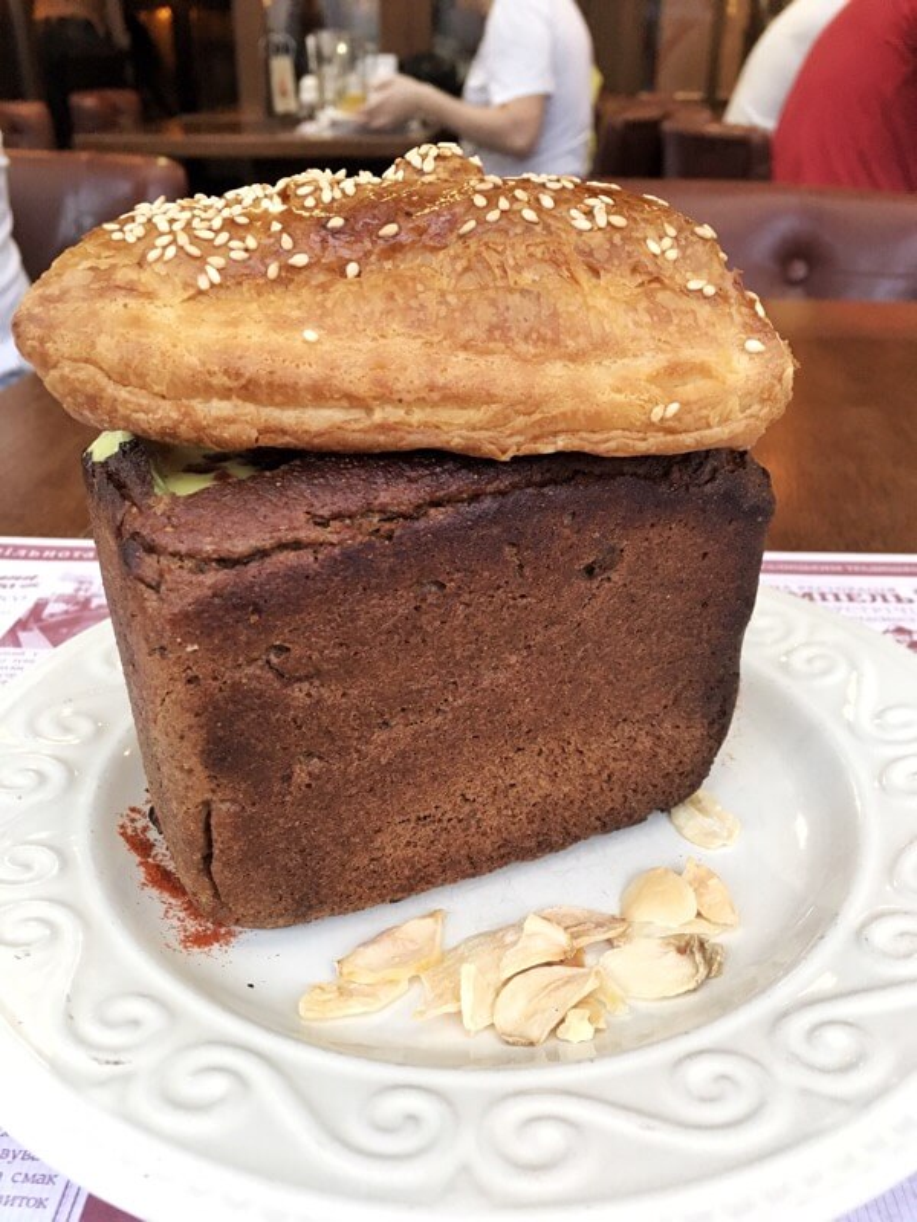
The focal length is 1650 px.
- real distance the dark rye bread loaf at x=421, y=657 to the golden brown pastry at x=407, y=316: 61 millimetres
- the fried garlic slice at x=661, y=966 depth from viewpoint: 287 millimetres
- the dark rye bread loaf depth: 299 millimetres
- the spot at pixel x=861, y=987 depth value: 270 millimetres
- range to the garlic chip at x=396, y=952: 294 millimetres
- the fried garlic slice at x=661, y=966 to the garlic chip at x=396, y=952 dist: 47 millimetres
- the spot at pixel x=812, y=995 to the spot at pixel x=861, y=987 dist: 8 millimetres
